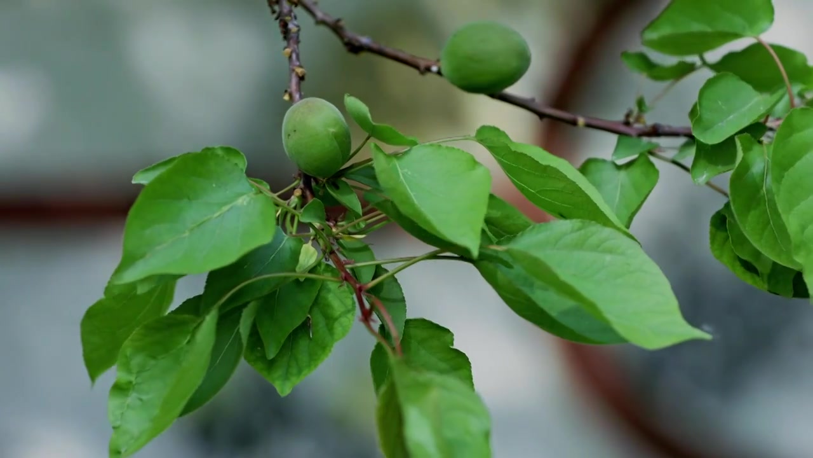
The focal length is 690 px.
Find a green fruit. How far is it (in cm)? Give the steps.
Position in the image: (484, 57)
Opposite edges: (441, 61), (530, 53)
Apparent size = √((530 - 441)² + (61 - 53)²) = 89 px
True size ≈ 3.2 cm
Depth = focal length · true size / apparent size = 690 · 3.2 / 89 = 24.8 cm
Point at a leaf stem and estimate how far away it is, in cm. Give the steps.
Position in the image: (274, 275)
Opposite edges: (215, 303), (340, 278)
Apparent size = √((340 - 215)² + (303 - 278)²) = 127 px
True size ≈ 3.8 cm
Depth = focal length · true size / apparent size = 690 · 3.8 / 127 = 20.6 cm
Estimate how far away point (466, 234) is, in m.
0.17
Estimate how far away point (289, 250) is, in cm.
21.6
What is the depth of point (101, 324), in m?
0.22
